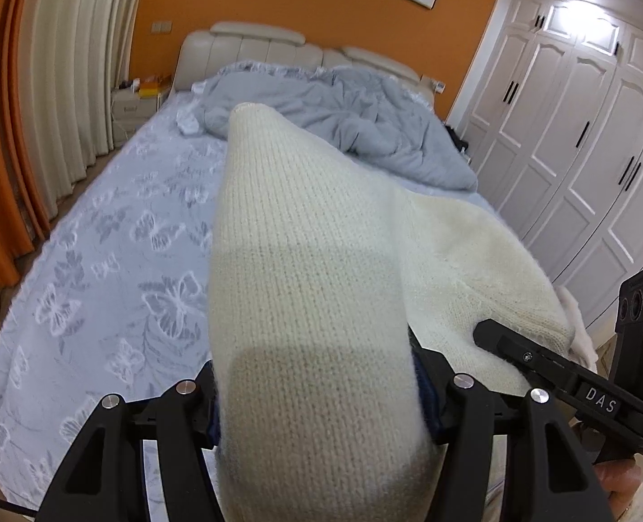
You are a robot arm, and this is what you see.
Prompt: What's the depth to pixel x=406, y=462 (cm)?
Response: Roughly 6.5 cm from the viewpoint.

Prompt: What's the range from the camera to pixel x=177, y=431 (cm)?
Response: It's about 5.8 cm away.

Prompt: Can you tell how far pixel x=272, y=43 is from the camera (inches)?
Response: The depth is 49.9 in.

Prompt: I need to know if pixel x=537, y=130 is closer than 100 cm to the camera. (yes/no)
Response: No.

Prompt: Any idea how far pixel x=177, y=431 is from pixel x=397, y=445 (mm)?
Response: The distance is about 63 mm.

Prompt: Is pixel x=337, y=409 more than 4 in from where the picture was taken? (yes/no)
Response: No.

